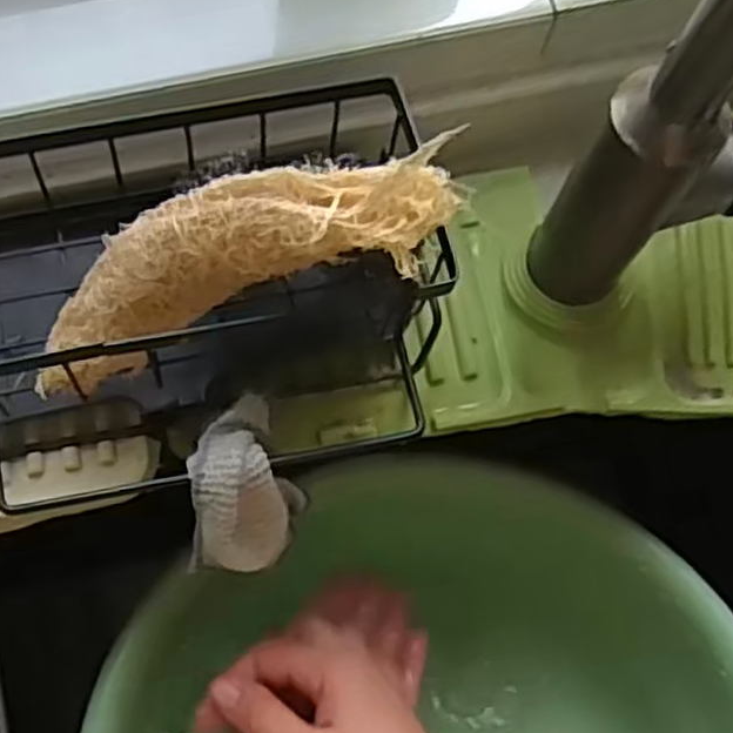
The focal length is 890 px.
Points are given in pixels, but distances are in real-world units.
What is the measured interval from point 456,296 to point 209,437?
15.7 centimetres

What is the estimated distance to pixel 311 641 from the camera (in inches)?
16.80

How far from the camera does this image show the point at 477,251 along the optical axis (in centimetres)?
43.4

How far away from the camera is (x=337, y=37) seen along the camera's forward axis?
2.085ft

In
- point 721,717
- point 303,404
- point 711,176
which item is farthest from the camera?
point 721,717

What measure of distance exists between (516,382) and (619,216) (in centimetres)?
8.8

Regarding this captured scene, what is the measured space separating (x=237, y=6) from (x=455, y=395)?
0.360m

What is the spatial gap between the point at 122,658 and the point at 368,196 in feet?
0.925

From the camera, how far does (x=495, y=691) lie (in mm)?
566

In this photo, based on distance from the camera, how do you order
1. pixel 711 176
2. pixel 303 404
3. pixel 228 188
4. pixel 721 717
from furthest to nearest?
pixel 721 717, pixel 303 404, pixel 711 176, pixel 228 188

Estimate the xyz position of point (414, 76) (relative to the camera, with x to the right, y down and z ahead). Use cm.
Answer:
(2.1, -13.1, 40.8)

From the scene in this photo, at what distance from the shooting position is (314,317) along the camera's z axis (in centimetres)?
40.3

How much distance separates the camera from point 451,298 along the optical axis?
426 millimetres

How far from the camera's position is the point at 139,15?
607 mm

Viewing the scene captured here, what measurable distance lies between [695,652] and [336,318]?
0.851 feet

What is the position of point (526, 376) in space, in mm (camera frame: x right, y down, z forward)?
(72, 5, 412)

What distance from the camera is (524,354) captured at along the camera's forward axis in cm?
41.7

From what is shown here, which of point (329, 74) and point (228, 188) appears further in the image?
point (329, 74)

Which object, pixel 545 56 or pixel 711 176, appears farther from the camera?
pixel 545 56

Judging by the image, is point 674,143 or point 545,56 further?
point 545,56

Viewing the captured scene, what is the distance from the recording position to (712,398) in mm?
424

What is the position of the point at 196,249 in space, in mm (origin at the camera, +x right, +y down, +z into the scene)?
(-58, -40, 299)

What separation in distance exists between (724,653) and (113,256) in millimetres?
359
